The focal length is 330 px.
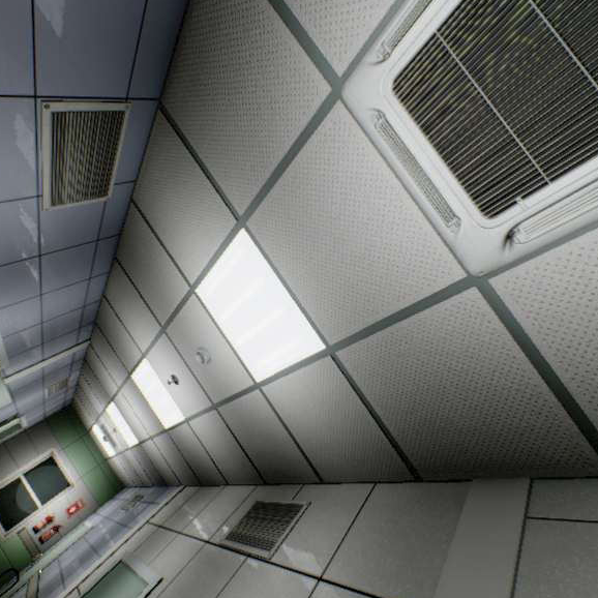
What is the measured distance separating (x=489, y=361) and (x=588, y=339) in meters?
0.36

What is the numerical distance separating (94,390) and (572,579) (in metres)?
8.10

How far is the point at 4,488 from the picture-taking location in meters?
8.79

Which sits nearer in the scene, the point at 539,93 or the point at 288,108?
the point at 539,93

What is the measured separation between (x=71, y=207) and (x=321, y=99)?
2195mm

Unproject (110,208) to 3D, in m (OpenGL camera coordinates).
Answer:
(-1.66, 0.80, -2.90)

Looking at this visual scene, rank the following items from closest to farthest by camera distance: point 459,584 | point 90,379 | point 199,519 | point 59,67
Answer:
point 459,584
point 59,67
point 199,519
point 90,379

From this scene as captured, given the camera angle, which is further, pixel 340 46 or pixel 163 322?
pixel 163 322

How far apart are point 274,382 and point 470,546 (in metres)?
1.57

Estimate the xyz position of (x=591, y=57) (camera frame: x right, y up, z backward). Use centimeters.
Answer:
(81, 67, -91)

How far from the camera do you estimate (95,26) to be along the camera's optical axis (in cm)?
158

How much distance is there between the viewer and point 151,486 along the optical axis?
24.6 feet

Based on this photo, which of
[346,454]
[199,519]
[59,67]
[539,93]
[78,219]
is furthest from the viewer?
[199,519]

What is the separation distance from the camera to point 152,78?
2.02 meters

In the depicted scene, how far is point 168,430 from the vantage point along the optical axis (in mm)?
5025

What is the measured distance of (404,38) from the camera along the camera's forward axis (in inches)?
45.5

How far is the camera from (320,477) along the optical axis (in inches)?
111

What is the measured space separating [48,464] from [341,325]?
37.7 feet

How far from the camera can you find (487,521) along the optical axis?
1532 mm

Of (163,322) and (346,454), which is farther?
(163,322)

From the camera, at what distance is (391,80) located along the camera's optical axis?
123cm

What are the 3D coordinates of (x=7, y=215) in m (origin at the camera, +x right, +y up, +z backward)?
(-2.02, 0.58, -2.28)

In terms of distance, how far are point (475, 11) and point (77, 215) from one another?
293cm
